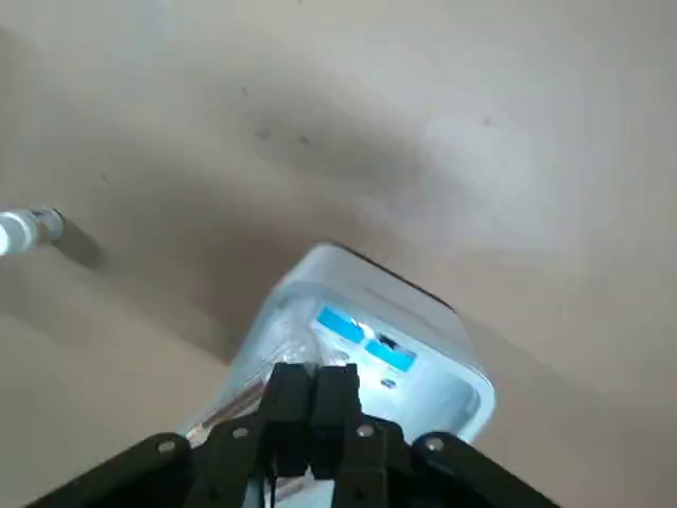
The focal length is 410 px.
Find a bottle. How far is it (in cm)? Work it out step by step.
Location: (26, 228)
Edges: (29, 208), (32, 247)
Apparent size = √((32 - 29)² + (247 - 208)²) = 39 px
True size ≈ 3.5 cm
Depth = focal length · true size / apparent size = 410 · 3.5 / 39 = 36.8 cm
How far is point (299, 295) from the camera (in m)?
0.236
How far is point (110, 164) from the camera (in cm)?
35.2
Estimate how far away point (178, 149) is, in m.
0.341
